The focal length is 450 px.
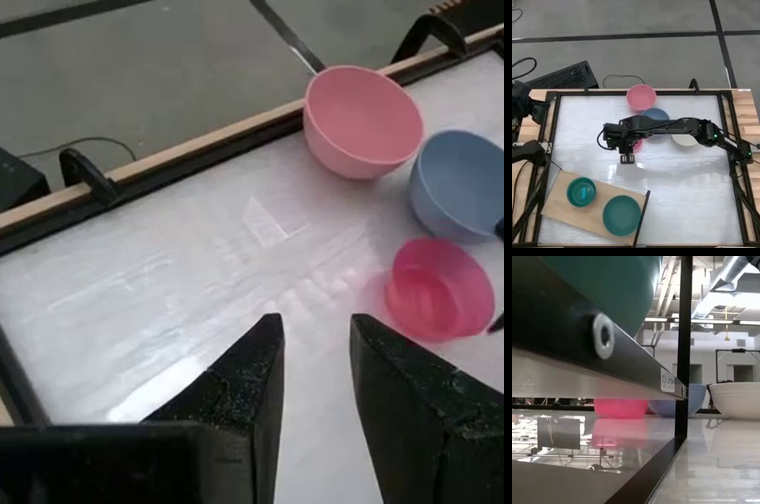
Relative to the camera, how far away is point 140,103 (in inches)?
68.75

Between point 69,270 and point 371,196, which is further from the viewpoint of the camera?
point 371,196

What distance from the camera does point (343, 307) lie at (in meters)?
0.50

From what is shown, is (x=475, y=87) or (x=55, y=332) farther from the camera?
(x=475, y=87)

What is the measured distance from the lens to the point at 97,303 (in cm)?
44.3

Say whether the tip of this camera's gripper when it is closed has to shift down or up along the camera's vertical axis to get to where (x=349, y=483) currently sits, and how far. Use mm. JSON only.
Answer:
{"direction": "down", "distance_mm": 195}

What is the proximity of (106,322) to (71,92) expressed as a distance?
1514mm

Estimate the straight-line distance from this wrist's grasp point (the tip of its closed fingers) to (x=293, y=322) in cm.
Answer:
37.1

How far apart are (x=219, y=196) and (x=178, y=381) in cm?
21.4

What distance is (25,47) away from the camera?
5.769 feet

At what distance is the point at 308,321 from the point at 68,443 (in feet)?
1.49

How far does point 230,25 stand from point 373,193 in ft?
5.93

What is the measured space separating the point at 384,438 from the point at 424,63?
30.78 inches

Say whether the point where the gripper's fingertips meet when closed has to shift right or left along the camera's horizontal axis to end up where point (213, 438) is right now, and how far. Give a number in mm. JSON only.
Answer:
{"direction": "left", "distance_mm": 19}

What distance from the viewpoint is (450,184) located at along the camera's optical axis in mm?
569

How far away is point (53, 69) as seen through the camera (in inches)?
68.40

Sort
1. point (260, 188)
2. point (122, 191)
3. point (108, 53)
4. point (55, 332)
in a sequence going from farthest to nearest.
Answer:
point (108, 53), point (260, 188), point (122, 191), point (55, 332)

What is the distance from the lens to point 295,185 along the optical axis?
560mm

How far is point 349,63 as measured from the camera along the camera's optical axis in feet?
7.08

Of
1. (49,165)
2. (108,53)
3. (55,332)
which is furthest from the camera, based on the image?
(108,53)

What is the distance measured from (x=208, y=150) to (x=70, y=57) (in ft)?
5.01

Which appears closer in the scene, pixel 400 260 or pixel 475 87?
pixel 400 260

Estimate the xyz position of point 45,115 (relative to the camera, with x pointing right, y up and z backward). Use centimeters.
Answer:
(-72.3, 47.9, -162.7)

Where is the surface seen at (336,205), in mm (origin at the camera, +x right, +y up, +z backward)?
(106, 58, -559)

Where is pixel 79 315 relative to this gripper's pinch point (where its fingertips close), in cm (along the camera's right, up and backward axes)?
(-17.8, -4.0, -32.5)

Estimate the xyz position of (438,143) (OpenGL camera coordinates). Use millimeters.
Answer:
(230, 133, -545)

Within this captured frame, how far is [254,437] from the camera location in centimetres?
6.1
